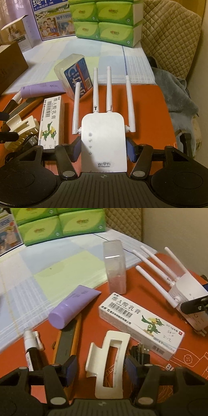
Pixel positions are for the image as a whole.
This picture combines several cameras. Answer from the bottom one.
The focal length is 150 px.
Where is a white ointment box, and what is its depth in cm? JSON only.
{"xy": [140, 323], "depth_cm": 19.7}
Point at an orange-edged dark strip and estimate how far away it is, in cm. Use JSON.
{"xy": [67, 343], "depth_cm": 19.6}
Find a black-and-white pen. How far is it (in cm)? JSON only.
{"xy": [33, 351], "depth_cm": 19.0}
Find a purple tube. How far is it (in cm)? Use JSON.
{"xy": [72, 307], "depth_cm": 20.2}
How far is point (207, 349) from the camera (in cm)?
19.1
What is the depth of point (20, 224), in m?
0.322
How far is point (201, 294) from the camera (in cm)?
19.5
